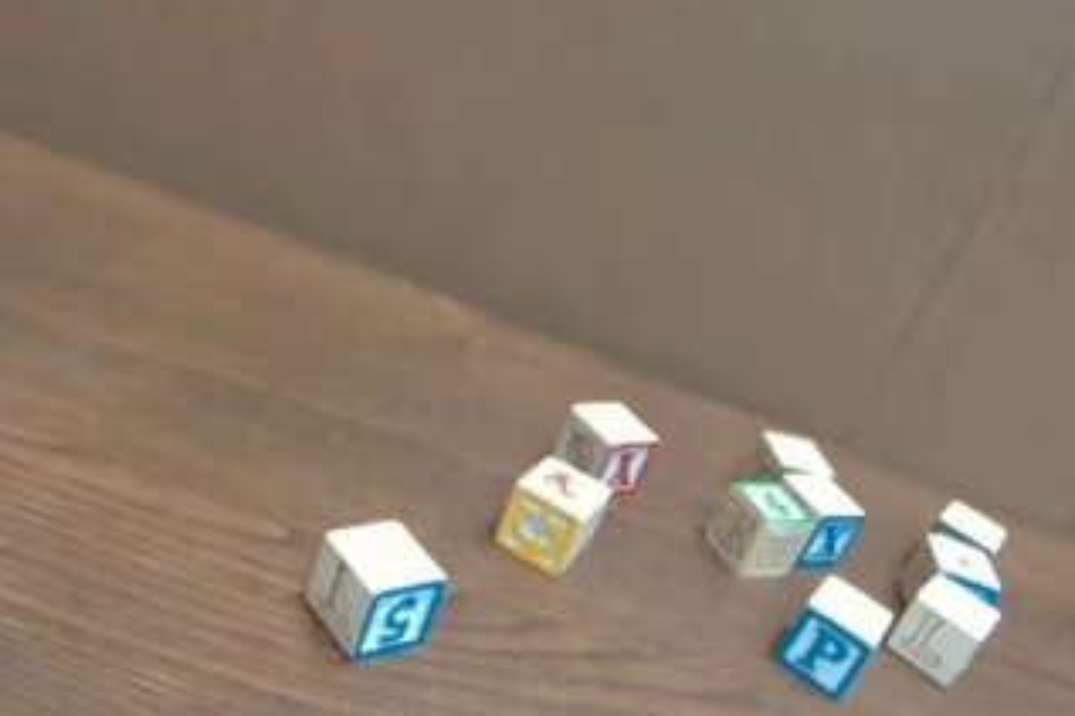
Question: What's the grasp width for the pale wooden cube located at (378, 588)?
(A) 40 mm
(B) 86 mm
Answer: (A)

